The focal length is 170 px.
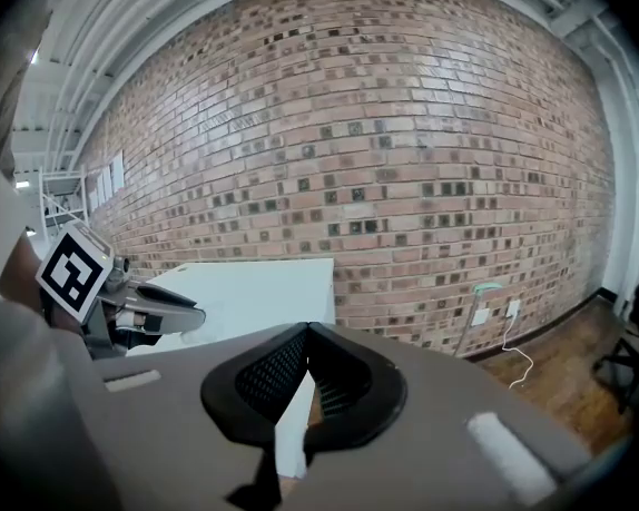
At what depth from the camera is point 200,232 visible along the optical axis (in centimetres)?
70.8

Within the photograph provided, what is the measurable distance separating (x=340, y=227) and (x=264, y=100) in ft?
1.969

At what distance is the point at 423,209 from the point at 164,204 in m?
1.264

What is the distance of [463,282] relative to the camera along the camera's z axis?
613 millimetres

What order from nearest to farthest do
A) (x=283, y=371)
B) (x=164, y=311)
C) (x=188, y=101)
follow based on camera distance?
(x=283, y=371) < (x=164, y=311) < (x=188, y=101)

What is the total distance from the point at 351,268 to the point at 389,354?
0.596 m

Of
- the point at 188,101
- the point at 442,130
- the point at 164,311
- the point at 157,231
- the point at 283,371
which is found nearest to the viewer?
the point at 283,371

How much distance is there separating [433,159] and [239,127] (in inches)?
30.26

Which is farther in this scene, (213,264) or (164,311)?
(213,264)

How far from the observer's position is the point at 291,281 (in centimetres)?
50.1

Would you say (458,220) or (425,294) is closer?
(458,220)

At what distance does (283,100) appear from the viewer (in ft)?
1.581

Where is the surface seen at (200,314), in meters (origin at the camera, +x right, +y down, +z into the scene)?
(-0.150, 0.079, 0.182)

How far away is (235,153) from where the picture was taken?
570mm

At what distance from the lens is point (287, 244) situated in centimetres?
66.5

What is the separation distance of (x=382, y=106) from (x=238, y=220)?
0.727 metres

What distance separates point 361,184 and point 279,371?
1.951 feet

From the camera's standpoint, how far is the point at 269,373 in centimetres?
7.2

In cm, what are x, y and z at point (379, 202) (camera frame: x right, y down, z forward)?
(21.5, -18.9, 56.7)

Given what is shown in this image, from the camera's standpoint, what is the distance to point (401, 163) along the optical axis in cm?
51.2

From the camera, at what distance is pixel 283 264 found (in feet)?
2.118

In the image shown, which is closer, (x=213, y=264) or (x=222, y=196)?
(x=222, y=196)

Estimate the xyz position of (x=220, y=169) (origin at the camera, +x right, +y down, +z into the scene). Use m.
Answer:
(-0.425, -0.366, 0.599)
